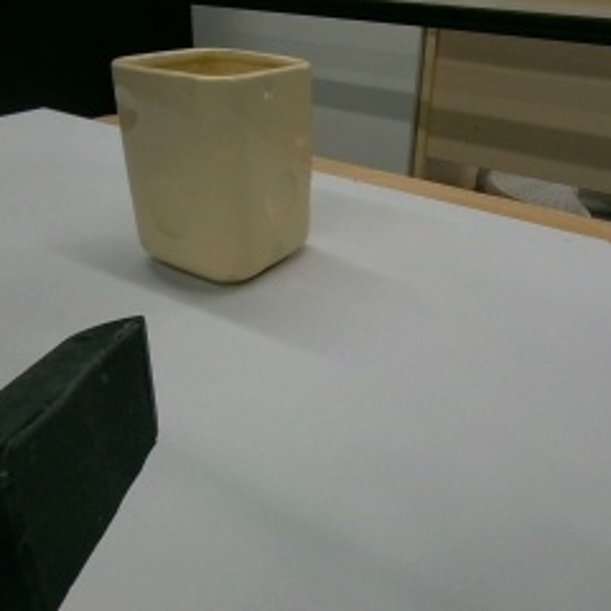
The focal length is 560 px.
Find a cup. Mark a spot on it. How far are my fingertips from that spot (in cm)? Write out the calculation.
Where the fingertips would meet: pixel (394, 337), depth ≈ 11.2 cm
Cup: pixel (215, 103), depth ≈ 24.8 cm
Forward = object depth − fingertip depth = 24.8 − 11.2 = 13.6 cm
Right of the fingertips ≈ -6.9 cm
Down from the fingertips ≈ -9.7 cm
Straight-line distance = √(forward² + right² + down²) = √(13.6² + (-6.9)² + (-9.7)²) = 18.1 cm
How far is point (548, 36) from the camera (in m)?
0.973
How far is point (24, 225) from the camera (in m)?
0.363
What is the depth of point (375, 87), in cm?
148.4
